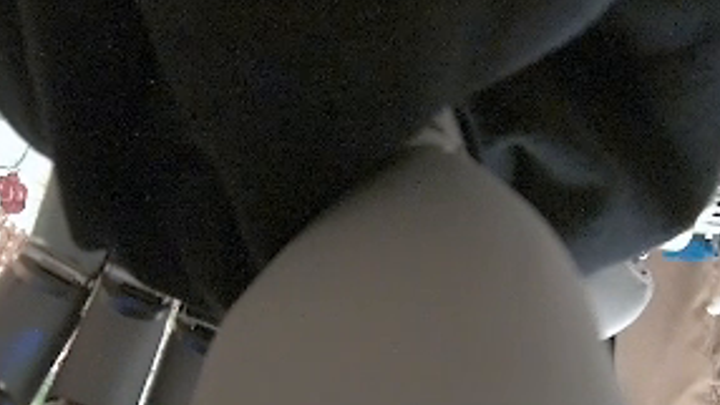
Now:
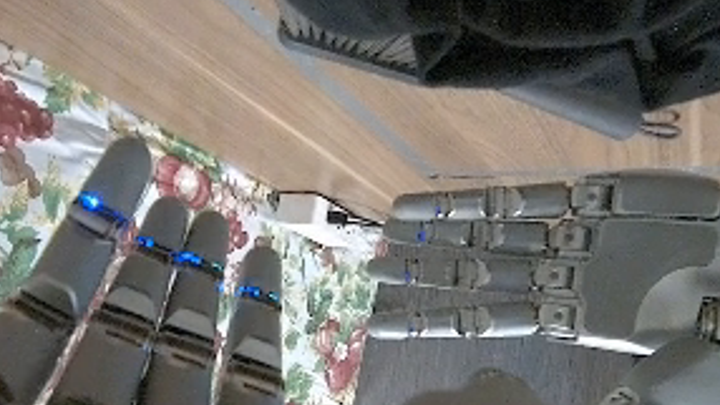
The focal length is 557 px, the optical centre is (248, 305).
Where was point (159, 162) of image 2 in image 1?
hidden
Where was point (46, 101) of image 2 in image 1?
out of view
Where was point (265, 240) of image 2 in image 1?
hidden
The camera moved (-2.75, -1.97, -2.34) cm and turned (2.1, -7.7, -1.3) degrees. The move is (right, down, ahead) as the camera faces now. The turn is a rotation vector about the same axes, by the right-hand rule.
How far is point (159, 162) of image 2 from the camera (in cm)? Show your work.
Match in image 1: hidden, so can't triangulate
Estimated depth ≈ 68.1 cm
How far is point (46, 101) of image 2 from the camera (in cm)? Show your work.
Match in image 1: out of view, so can't triangulate
Estimated depth ≈ 56.0 cm
